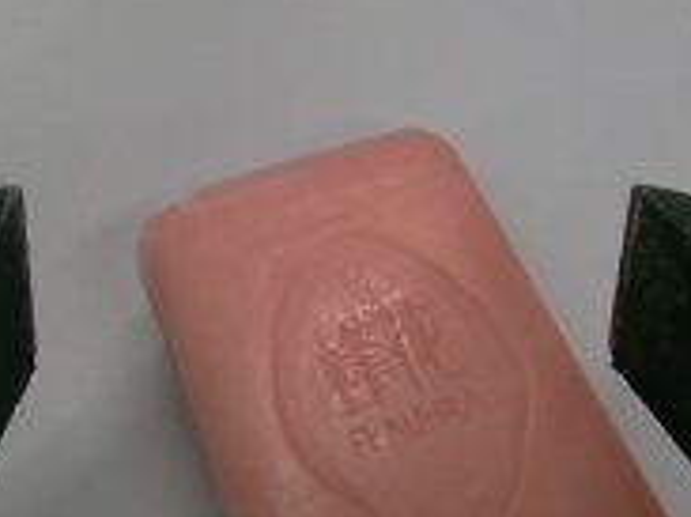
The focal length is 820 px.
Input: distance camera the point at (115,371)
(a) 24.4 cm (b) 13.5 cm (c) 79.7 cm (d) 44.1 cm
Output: b
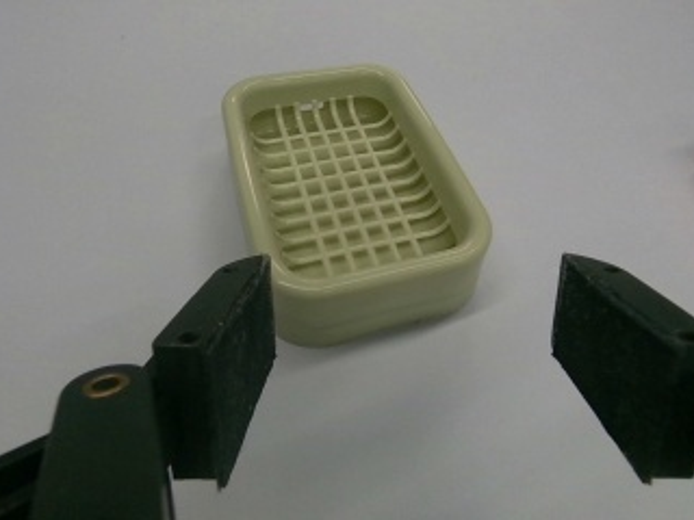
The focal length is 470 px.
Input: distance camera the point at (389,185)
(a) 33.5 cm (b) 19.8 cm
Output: b
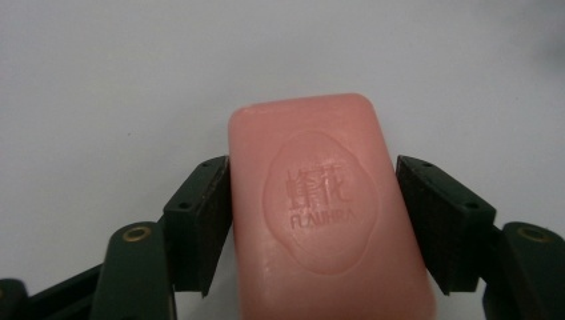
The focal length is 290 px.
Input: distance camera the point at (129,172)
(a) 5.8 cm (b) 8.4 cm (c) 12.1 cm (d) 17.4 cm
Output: c
